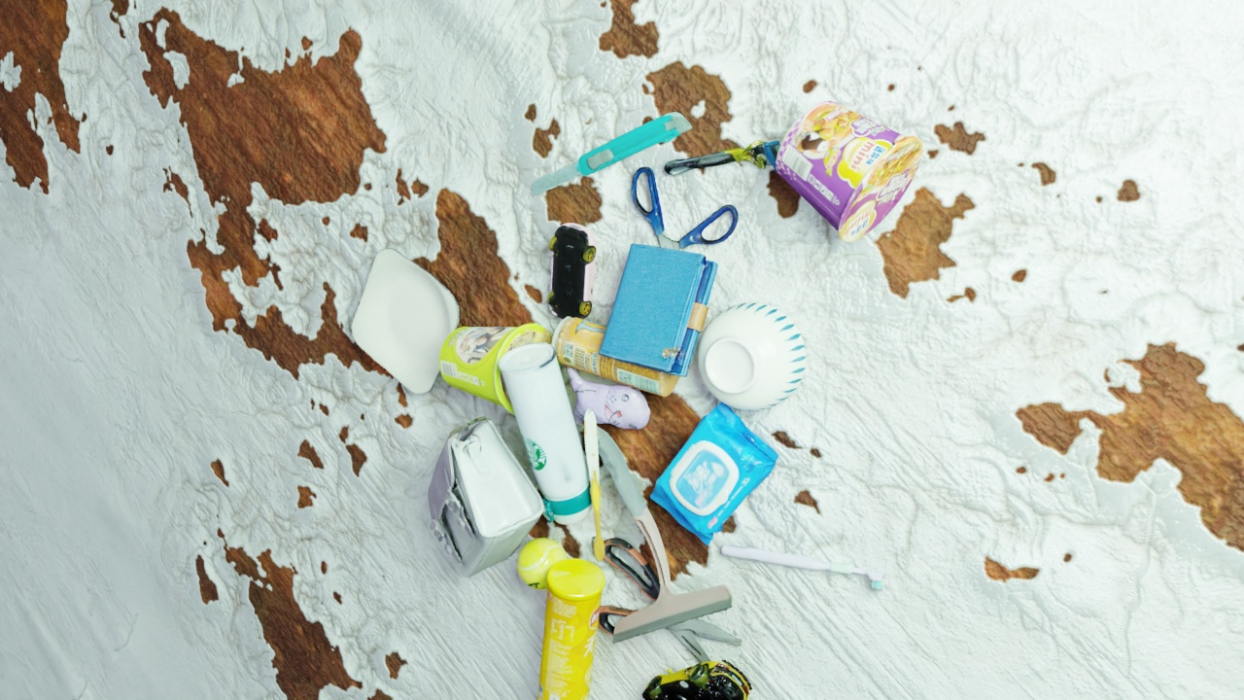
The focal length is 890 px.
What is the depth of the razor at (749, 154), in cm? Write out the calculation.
Opposite edges: (666, 162), (776, 156)
Physical size across the view: about 11.6 cm
Size in pixels = sqrt((776 - 666)^2 + (162 - 156)^2) = 110 px
Depth = focal length * physical size / size in pixels = 890 * 11.6 / 110 = 93.9 cm
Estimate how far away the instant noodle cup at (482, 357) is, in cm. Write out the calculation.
Opposite edges: (440, 373), (551, 334)
Physical size across the view: about 14.6 cm
Size in pixels = sqrt((551 - 440)^2 + (373 - 334)^2) = 118 px
Depth = focal length * physical size / size in pixels = 890 * 14.6 / 118 = 110.1 cm
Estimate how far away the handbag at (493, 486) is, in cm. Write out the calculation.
Opposite edges: (447, 438), (518, 547)
Physical size across the view: about 16.4 cm
Size in pixels = sqrt((518 - 447)^2 + (547 - 438)^2) = 130 px
Depth = focal length * physical size / size in pixels = 890 * 16.4 / 130 = 112.3 cm
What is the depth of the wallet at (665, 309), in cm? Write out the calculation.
Opposite edges: (674, 249), (644, 366)
Physical size across the view: about 13.2 cm
Size in pixels = sqrt((674 - 644)^2 + (366 - 249)^2) = 121 px
Depth = focal length * physical size / size in pixels = 890 * 13.2 / 121 = 97.1 cm
